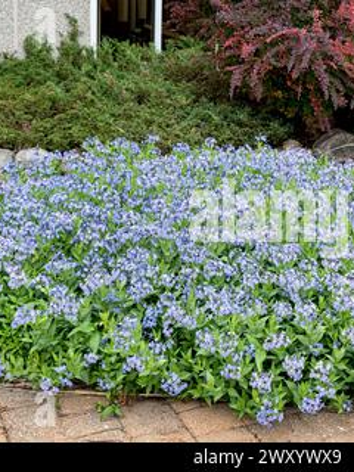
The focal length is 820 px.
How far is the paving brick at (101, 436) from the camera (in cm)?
275.4
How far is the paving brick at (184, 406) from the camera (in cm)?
296.1
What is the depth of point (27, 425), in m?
2.78
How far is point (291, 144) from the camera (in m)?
6.31
